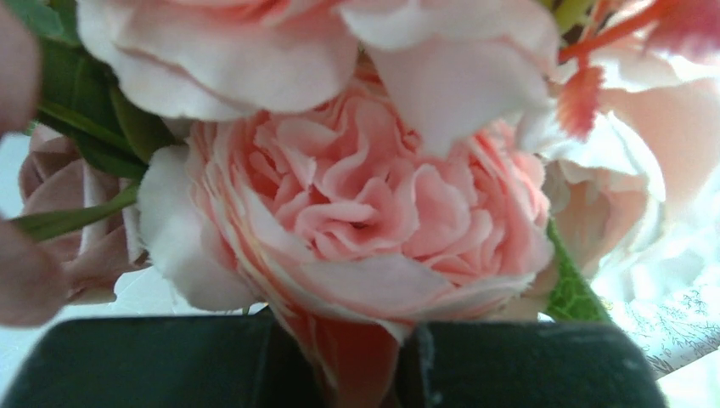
Query: What is the depth value of point (435, 242)?
A. 7.3 cm
B. 11.7 cm
Result: A
Query: Can you tell how far point (460, 195) is from the camera?
A. 1.6 cm
B. 0.8 cm
C. 3.5 cm
D. 7.4 cm
Result: D
Query: Let me know whether point (386, 137) is farther from the camera than 10 cm.
A. No
B. Yes
Result: A
Query: What depth does the camera see point (361, 150) at?
A. 7.1 cm
B. 12.2 cm
Result: A
Query: Please tell me the depth of point (211, 235) as seen from the camera.
A. 11.1 cm
B. 7.6 cm
C. 3.5 cm
D. 5.1 cm
Result: B
Query: Estimate the camera's range to point (175, 161).
A. 16.2 cm
B. 3.9 cm
C. 1.9 cm
D. 7.9 cm
Result: D
Query: please estimate depth for point (297, 217)
A. 7.1 cm
B. 4.4 cm
C. 18.0 cm
D. 11.3 cm
Result: A
